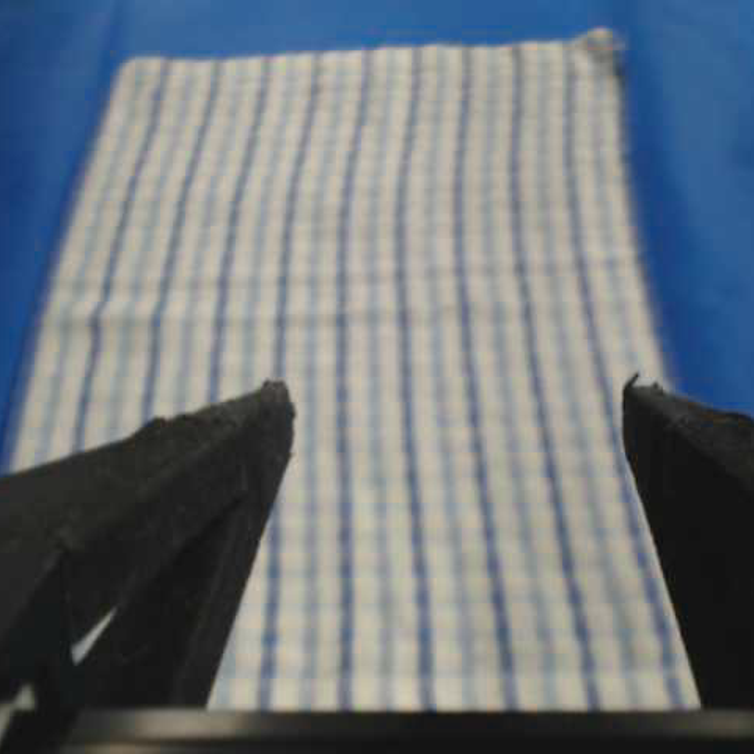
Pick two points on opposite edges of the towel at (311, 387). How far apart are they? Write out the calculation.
Physical size ≈ 25.3 cm
Endpoints: (17, 404), (662, 368)
Size in pixels = √((662 − 17)² + (404 − 368)²) = 646 px
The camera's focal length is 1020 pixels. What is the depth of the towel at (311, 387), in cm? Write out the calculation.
Depth = focal length × physical size ÷ size in pixels = 1020 × 25.3 ÷ 646 = 39.9 cm
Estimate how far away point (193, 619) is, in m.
0.13
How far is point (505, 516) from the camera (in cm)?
36.7
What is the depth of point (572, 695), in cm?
32.8
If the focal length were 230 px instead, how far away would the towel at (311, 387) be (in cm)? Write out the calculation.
Depth = focal length × physical size ÷ size in pixels = 230 × 25.3 ÷ 646 = 9.0 cm
